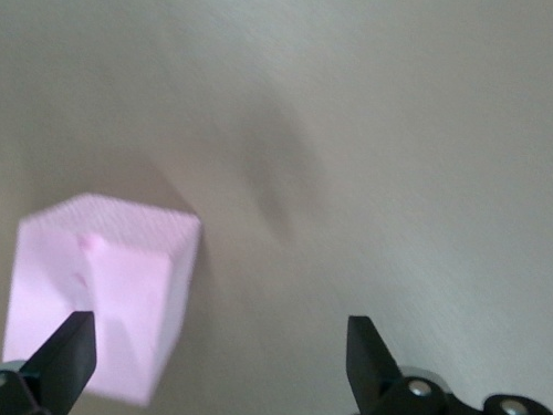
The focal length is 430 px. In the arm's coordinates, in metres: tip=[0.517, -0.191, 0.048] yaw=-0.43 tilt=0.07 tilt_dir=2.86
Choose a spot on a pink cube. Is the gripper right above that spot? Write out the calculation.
Pink cube: at (102, 292)
Where the gripper would land: (236, 286)
Offset right in the image ≈ -0.044 m
Offset up in the image ≈ 0.019 m
Image right, in the arm's axes = (cos(yaw), sin(yaw)) = (cos(-0.43), sin(-0.43)) = (0.909, -0.417)
Image up, in the arm's axes = (-sin(yaw), cos(yaw)) = (0.417, 0.909)
Move = offset right · image right + offset up · image up = -0.044 · (0.909, -0.417) + 0.019 · (0.417, 0.909) = (-0.032, 0.036) m
Target = tip + move = (0.517, -0.191) + (-0.032, 0.036) = (0.485, -0.155) m
Distance to move = √((-0.032)² + 0.036²) = 0.048 m
Lined up (within 0.02 m)? 0.048 ≥ 0.02, so no
